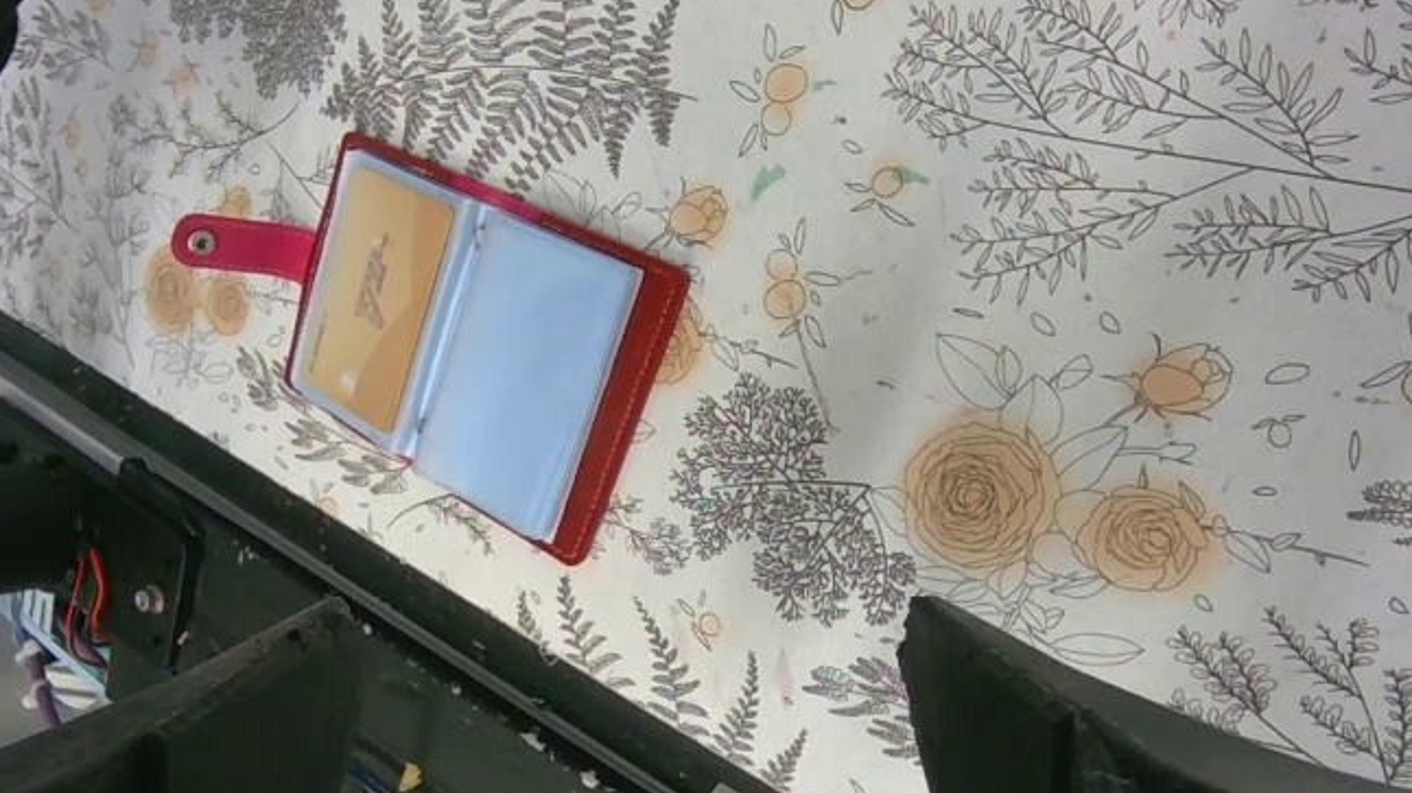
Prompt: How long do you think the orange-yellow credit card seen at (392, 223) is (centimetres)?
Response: 8.5

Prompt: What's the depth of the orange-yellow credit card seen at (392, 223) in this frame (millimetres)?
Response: 336

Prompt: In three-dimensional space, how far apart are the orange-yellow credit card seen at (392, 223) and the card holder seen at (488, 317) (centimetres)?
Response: 5.6

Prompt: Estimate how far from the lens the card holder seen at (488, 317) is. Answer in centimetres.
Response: 31.8

